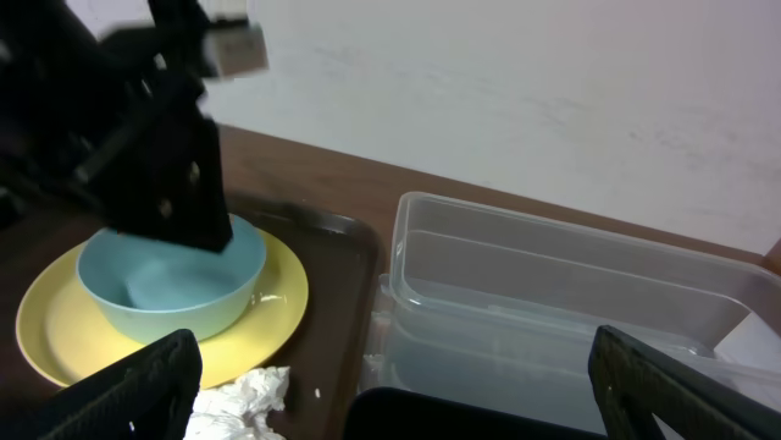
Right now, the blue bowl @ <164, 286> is 272mm from the gripper tips.
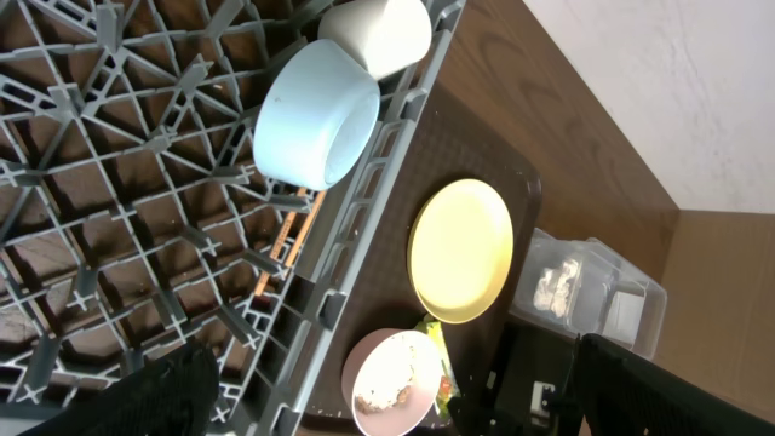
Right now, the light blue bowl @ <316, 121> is 201mm from the gripper tips.
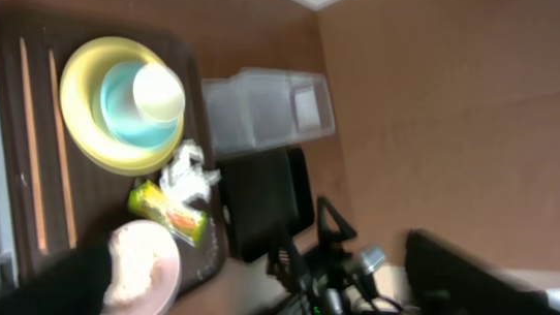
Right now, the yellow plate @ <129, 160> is 410mm from the gripper tips.
